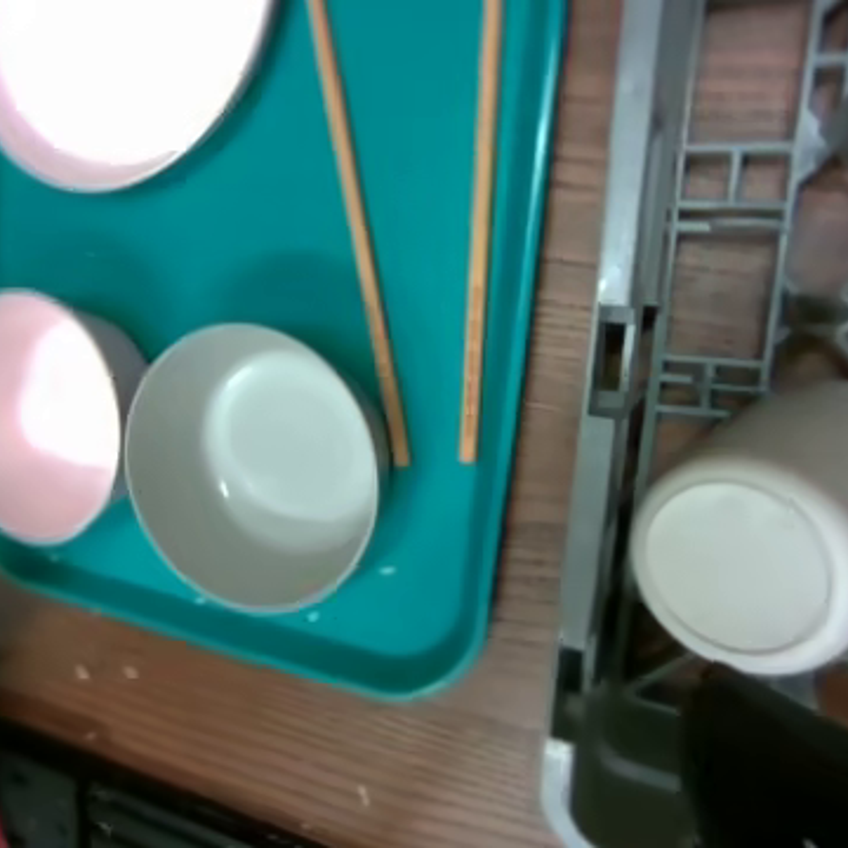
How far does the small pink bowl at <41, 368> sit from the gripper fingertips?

Approximately 0.35 metres.

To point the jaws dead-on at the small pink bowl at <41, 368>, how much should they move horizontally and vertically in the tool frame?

Left 0.16 metres, down 0.07 metres.

